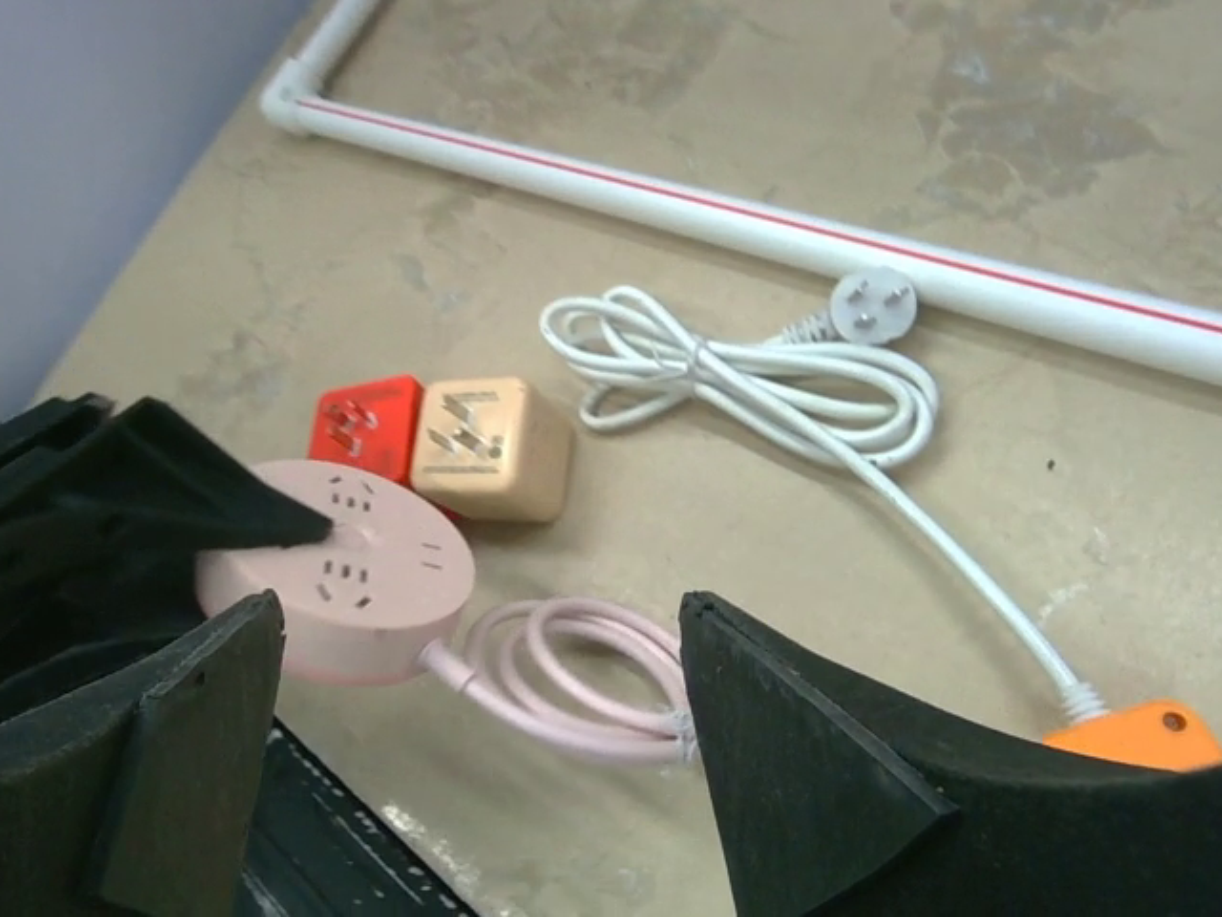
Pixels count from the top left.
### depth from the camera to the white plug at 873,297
35.2 cm, roughly.

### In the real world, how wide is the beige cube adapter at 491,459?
Somewhere near 7.5 cm.

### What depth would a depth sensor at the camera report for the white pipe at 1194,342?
29.5 cm from the camera.

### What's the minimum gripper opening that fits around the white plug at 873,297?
My estimate is 3.5 cm.

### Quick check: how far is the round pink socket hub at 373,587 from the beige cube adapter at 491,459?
I'd say 10.5 cm.

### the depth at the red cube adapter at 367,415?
About 41.3 cm.

